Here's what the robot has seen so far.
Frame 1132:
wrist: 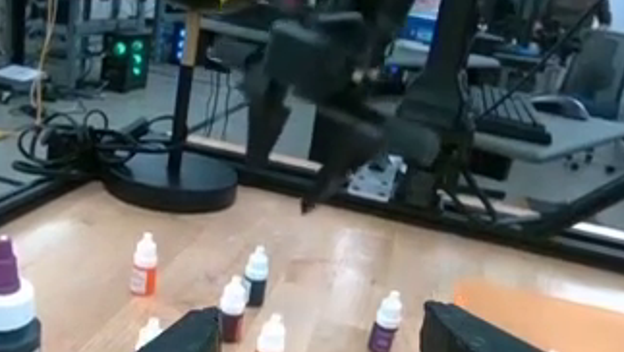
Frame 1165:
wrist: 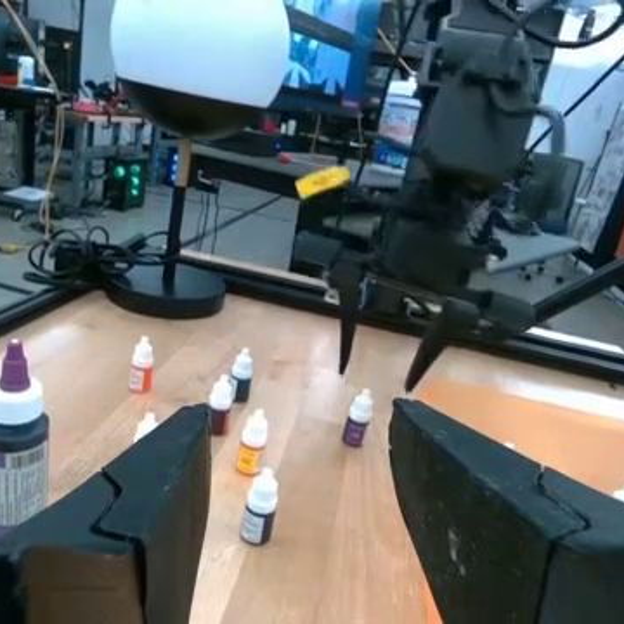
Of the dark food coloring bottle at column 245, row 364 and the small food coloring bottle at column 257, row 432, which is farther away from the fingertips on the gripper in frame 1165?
dark food coloring bottle
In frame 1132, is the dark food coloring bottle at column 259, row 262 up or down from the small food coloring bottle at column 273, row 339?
up
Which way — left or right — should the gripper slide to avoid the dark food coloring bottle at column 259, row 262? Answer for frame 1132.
right
